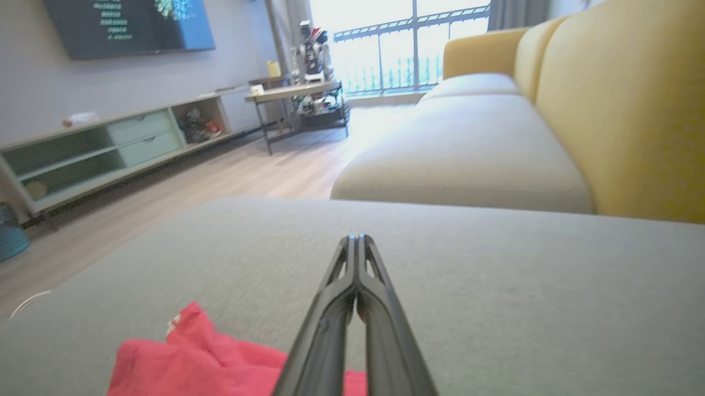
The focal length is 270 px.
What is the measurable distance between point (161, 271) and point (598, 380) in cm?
47.1

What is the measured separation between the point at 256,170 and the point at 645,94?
6.503ft

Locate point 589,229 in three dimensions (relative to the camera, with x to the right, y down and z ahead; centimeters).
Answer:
(29.0, 1.1, 32.6)

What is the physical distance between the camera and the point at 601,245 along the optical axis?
291mm

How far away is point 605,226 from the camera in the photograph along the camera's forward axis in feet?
1.090

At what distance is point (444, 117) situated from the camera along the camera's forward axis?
1038 millimetres

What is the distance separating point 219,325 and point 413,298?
0.630ft

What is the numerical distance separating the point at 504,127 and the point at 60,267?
1.901 m

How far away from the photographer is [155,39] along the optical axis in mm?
2126

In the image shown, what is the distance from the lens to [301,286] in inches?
11.61

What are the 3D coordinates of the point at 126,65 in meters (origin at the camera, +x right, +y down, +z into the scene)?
(-1.746, -1.196, 2.017)

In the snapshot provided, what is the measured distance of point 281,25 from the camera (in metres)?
3.204

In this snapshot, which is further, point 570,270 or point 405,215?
point 405,215

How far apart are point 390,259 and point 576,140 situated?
2.163ft

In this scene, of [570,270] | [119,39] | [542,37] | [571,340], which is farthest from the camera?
[119,39]

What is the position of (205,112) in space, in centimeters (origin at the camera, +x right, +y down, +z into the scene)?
(-138.0, -101.5, 252.3)

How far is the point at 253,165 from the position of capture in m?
2.106

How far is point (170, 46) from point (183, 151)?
945mm

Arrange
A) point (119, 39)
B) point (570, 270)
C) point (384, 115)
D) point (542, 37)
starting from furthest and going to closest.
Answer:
1. point (384, 115)
2. point (119, 39)
3. point (542, 37)
4. point (570, 270)

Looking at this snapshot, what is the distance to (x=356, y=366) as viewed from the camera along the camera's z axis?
0.678 ft

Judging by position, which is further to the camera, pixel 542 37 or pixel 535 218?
pixel 542 37

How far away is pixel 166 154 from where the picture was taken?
2048 mm

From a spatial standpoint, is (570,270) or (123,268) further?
(123,268)
